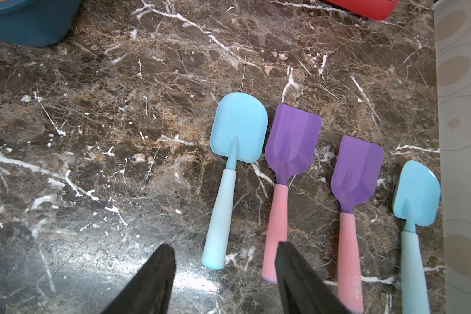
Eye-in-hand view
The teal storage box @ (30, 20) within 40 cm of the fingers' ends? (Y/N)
Y

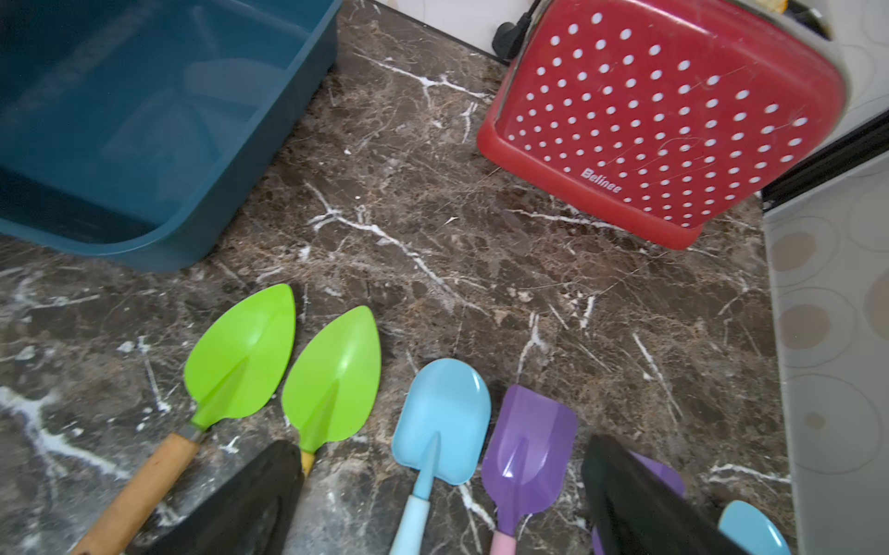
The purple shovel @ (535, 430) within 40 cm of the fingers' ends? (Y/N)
Y

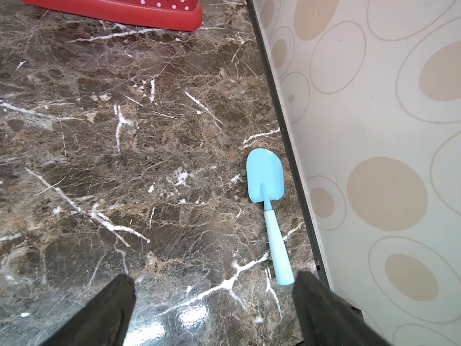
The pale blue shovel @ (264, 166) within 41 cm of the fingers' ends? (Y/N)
Y

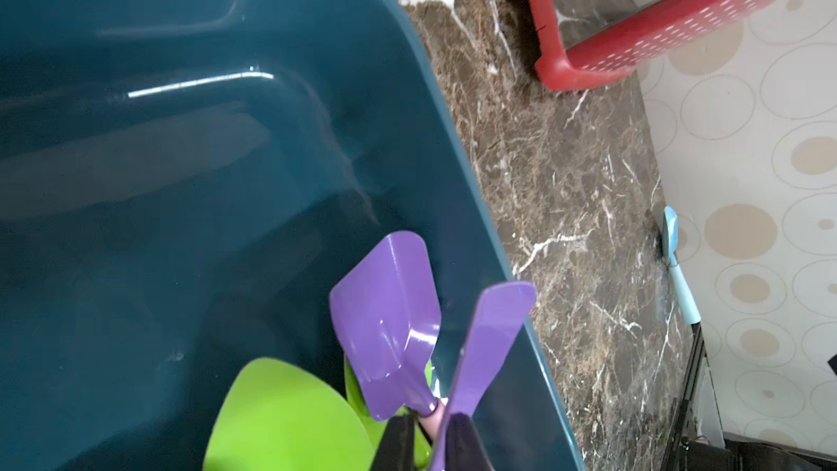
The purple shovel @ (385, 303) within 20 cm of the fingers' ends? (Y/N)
Y

